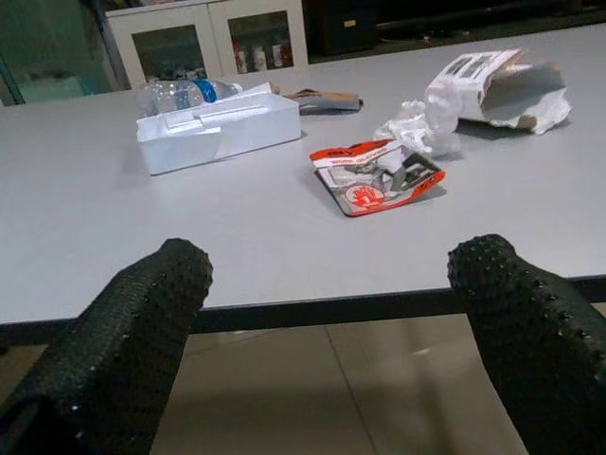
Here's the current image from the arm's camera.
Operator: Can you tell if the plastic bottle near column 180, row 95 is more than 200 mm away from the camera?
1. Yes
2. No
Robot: 1
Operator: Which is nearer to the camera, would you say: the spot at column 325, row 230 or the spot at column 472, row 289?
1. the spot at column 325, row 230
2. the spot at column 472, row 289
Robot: 2
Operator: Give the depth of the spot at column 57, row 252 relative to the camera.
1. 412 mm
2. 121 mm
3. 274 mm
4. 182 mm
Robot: 3
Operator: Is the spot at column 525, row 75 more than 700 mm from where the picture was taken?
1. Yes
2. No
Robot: 2
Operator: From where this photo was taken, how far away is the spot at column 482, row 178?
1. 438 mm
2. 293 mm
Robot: 2
